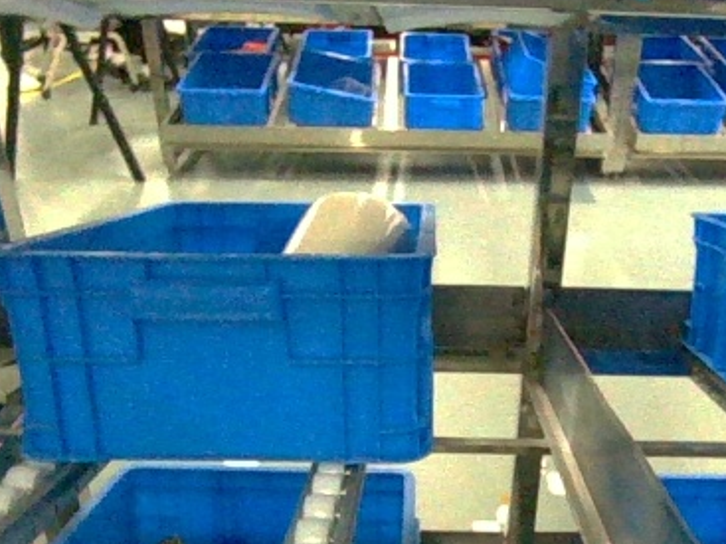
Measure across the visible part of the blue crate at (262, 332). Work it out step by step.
True size ≈ 31.3 cm
Edges: (10, 332), (432, 332)
Size in pixels = 432 − 10 = 422 px
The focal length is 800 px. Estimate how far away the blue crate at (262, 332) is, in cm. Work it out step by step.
Depth = focal length × true size ÷ size in pixels = 800 × 31.3 ÷ 422 = 59.3 cm
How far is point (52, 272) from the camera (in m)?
0.568
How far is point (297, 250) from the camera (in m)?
0.808
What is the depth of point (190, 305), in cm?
57.3
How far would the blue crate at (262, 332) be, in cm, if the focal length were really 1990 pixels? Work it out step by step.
Depth = focal length × true size ÷ size in pixels = 1990 × 31.3 ÷ 422 = 147.6 cm
